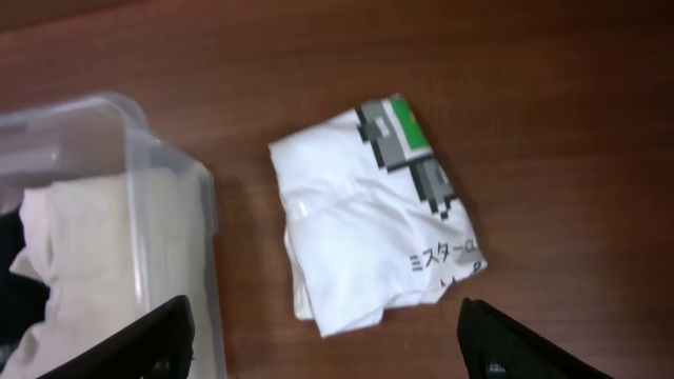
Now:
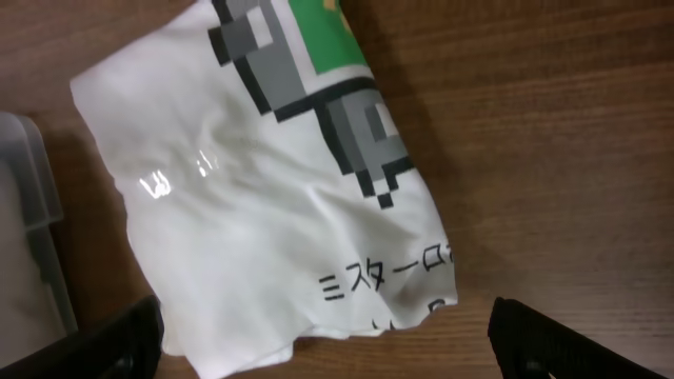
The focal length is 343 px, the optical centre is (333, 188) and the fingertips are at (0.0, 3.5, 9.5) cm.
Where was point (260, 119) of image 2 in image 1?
[378, 170]
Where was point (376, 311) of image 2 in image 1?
[444, 272]
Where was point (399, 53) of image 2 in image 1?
[444, 145]
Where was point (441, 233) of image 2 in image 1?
[473, 234]
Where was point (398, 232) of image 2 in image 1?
[452, 231]
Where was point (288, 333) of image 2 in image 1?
[384, 297]
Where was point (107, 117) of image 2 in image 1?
[291, 165]
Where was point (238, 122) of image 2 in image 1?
[366, 171]
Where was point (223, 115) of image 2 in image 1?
[360, 167]
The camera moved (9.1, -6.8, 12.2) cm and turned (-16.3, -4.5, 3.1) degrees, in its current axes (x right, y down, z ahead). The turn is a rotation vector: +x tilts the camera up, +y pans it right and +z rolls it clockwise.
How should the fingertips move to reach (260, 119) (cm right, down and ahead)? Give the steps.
Same point in image 1: (378, 170)
Lens distortion: small
With the camera's turn undone = (378, 170) rotated by (16.3, 4.5, -3.1) degrees = (406, 63)
Disparity in x = 406 - 260 = 146 px
Pixels from centre = 406 - 333 = 73 px
Depth = (focal length · move right - pixels from centre · move ahead) / disparity = (343 · 9.1 - 73 · 12.2) / 146 = (3121.3 - 890.6) / 146 = 2230.7 / 146 = 15.3 cm
Right of the camera = (x - centre x) · depth / focal length = (260 - 333) · 15.3 / 343 = -3.3 cm
Down from the camera = (y - centre y) · depth / focal length = (119 - 188) · 15.3 / 343 = -3.1 cm
Offset = (right, down, depth) - fingertips = (-3.3, -3.1, 15.3) - (0.0, 3.5, 9.5) = (-3.3, -6.6, 5.8) cm
Would closing now pinch that exact spot? no
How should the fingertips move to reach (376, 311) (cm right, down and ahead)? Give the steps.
Same point in image 1: (444, 272)
Lens distortion: small
With the camera's turn undone = (444, 272) rotated by (16.3, 4.5, -3.1) degrees = (473, 167)
Disparity in y = 167 - 311 = -144 px
Pixels from centre = 167 - 188 = -21 px
Depth = (focal length · move down - pixels from centre · move ahead) / disparity = (343 · (-6.8) - (-21) · 12.2) / (-144) = (-2332.4 - (-256.2)) / (-144) = -2076.2 / (-144) = 14.4 cm
Right of the camera = (x - centre x) · depth / focal length = (376 - 333) · 14.4 / 343 = 1.8 cm
Down from the camera = (y - centre y) · depth / focal length = (311 - 188) · 14.4 / 343 = 5.2 cm
Offset = (right, down, depth) - fingertips = (1.8, 5.2, 14.4) - (0.0, 3.5, 9.5) = (1.8, 1.7, 4.9) cm
Would closing now pinch that exact spot? no
